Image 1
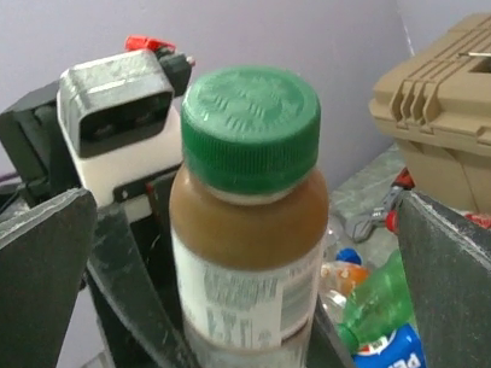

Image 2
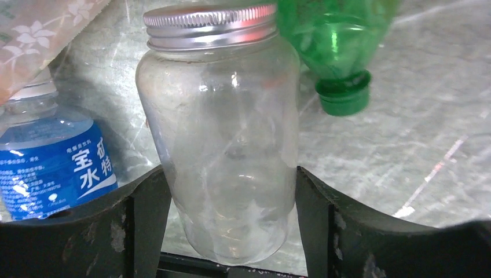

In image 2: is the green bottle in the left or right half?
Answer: right
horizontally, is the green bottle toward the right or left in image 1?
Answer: right
